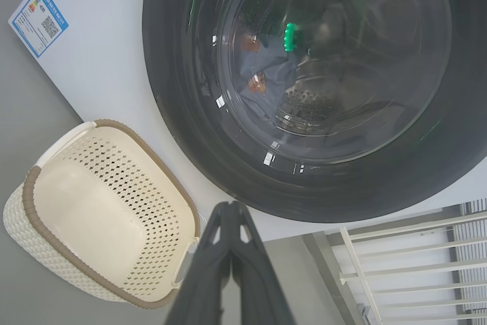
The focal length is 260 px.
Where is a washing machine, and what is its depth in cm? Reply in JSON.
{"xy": [335, 119], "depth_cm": 41.0}
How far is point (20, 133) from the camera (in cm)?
41.4
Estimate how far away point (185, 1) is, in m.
0.315
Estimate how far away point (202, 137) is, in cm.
39.7
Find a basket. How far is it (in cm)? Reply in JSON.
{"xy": [100, 214], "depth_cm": 50.0}
